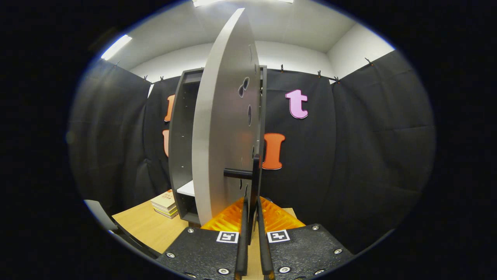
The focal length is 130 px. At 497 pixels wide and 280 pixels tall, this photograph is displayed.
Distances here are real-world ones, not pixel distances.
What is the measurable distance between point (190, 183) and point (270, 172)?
592mm

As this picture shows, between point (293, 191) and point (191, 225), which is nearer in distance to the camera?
point (191, 225)

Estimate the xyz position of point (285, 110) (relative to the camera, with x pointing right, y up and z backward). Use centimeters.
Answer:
(26.1, 30.9, -93.7)

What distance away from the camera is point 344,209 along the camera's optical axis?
71.3cm

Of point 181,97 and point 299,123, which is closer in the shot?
point 181,97

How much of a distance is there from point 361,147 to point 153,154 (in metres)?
1.836

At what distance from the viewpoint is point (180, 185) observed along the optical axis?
0.528m

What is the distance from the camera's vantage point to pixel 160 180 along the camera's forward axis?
3.290 ft

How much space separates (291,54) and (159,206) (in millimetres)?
2181

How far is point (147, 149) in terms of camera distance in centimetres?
96.4

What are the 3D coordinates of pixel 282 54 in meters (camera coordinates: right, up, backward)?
(0.386, 1.328, -1.180)

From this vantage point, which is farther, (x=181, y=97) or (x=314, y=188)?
(x=314, y=188)

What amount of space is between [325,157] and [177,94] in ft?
3.608

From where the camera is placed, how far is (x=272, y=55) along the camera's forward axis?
1184 millimetres

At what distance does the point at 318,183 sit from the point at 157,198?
4.047ft

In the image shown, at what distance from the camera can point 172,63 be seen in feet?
3.583

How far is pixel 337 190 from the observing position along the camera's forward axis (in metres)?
0.828

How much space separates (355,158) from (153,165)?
5.943 feet

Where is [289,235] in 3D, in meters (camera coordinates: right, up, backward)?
(0.023, -0.064, -0.057)

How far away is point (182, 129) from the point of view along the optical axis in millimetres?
548

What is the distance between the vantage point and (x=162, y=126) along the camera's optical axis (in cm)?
98.7
